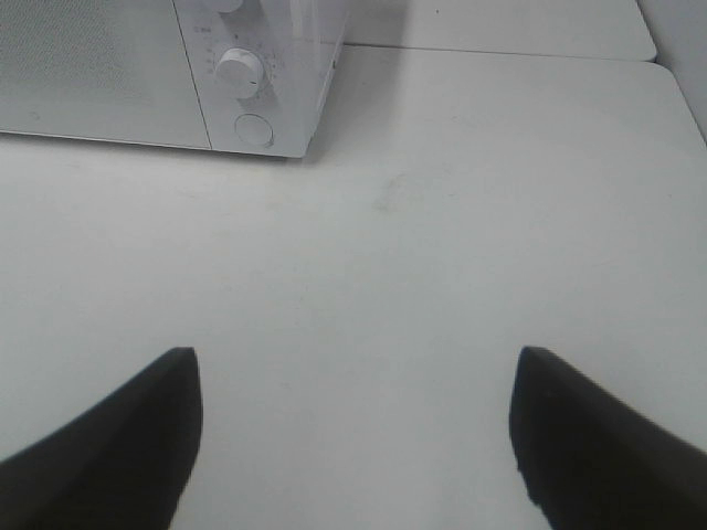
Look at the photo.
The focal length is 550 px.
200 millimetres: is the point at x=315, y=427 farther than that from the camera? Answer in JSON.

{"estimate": true}

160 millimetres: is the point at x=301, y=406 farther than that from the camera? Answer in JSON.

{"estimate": true}

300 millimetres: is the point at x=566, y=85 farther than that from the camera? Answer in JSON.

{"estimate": true}

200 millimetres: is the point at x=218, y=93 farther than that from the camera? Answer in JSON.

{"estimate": true}

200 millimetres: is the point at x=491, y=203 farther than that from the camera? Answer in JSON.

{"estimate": true}

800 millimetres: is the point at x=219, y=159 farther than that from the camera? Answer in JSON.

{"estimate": false}

